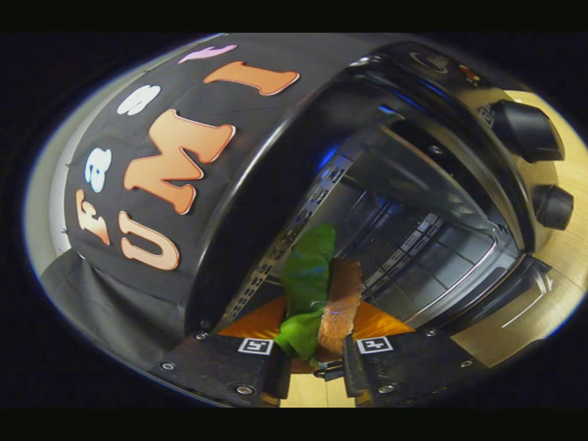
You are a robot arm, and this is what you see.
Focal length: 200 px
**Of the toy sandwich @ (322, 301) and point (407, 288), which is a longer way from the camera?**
Point (407, 288)

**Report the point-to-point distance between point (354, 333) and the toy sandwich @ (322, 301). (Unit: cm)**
2.6 cm

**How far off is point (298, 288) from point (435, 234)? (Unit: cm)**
17.6 cm

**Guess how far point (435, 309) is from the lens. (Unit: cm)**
12.7 cm

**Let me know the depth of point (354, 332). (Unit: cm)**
7.8 cm

